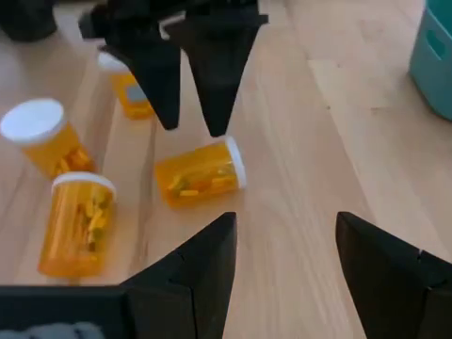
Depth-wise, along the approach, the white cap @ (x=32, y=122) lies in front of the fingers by 12.9 cm.
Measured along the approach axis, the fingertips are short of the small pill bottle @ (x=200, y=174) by 13.4 cm.
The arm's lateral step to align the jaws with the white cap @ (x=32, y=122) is 18.0 cm to the left.
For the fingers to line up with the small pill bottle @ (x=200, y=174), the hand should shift 5.7 cm to the left.
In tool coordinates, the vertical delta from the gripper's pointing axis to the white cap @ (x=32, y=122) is 1.0 cm up.
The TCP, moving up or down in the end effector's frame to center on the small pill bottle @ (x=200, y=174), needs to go 3.4 cm down.
